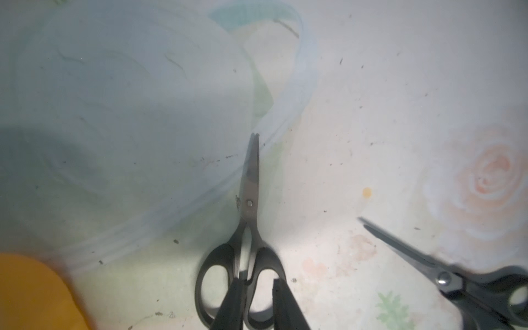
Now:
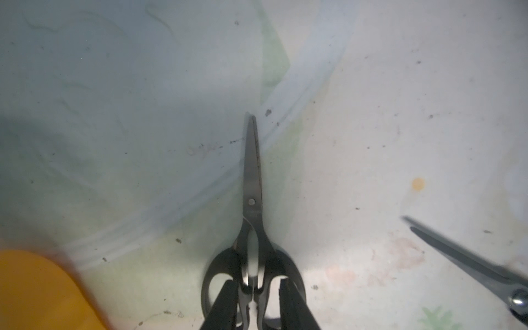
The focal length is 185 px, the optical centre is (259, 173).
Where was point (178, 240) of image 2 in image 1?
[176, 241]
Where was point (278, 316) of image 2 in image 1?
[264, 311]
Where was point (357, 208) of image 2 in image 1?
[325, 211]
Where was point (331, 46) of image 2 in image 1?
[303, 92]
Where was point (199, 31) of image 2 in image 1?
[206, 73]
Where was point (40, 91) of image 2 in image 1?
[62, 108]
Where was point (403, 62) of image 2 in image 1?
[351, 105]
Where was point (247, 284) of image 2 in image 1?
[238, 277]
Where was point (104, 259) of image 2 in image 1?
[100, 262]
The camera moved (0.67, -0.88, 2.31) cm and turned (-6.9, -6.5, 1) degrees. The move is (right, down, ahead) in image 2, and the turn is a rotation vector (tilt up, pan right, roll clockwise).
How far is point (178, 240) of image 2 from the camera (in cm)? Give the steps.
Match in image 1: (176, 241)
Lens distortion: small
Without the rotation = (176, 241) rotated by (6.9, 6.5, -1) degrees = (203, 216)
Disparity in x = 203 - 178 = 25 px
Pixels from centre = 203 - 259 = -56 px
Depth = (focal length · move right - pixels from centre · move ahead) / disparity = (185 · 0.67 - (-56) · 2.31) / 25 = (123.95 - (-129.36)) / 25 = 253.31 / 25 = 10.1 cm
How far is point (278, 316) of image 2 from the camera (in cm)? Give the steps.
Match in image 1: (264, 311)
Lens distortion: small, but non-square pixels can throw off triangulation
Depth by eye ≈ 10.7 cm
